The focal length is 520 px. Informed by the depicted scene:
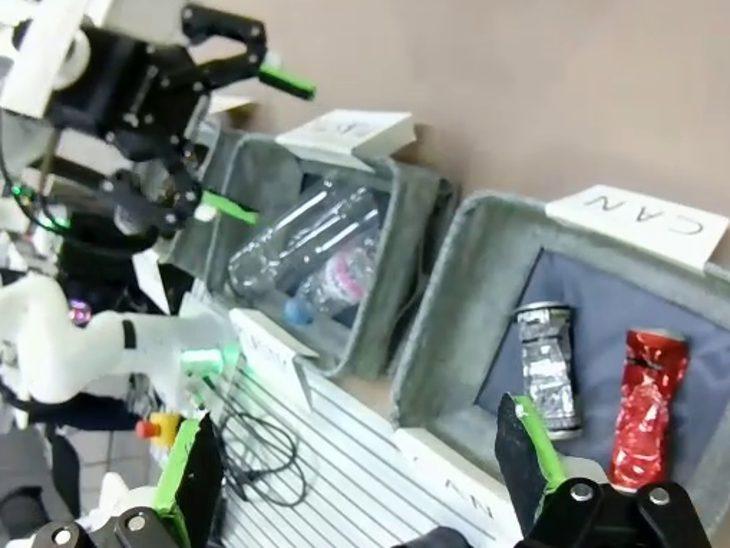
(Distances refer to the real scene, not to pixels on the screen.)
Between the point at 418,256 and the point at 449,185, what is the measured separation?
3.48 inches

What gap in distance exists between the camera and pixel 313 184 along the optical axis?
0.679 m

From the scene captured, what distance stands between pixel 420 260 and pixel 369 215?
8.4cm

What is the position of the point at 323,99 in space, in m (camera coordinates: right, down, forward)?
(-0.056, -0.243, 0.697)

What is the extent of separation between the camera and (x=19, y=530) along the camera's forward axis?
7.349 ft

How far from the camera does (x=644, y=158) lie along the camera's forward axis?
41.1cm

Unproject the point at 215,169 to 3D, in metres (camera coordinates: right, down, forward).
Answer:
(-0.199, -0.141, 0.670)

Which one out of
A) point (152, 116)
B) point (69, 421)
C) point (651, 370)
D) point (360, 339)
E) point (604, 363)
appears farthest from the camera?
point (69, 421)

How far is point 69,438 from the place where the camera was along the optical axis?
272.9 cm

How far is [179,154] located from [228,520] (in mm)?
831

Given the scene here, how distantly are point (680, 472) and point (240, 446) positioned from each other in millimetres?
763

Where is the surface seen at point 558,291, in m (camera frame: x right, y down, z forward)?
(0.174, 0.015, 0.447)

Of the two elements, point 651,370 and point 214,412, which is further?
point 214,412

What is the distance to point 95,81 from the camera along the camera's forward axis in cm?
26.6

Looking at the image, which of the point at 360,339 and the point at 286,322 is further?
the point at 286,322

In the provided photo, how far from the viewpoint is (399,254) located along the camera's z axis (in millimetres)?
483

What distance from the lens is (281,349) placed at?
1.767ft

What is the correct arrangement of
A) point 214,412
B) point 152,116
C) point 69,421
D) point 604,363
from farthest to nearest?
point 69,421 → point 214,412 → point 604,363 → point 152,116

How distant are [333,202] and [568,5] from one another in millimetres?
345

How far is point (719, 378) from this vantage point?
34.1 cm

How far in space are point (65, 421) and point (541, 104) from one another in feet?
7.854

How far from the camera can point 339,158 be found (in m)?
0.539

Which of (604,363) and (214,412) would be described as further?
(214,412)
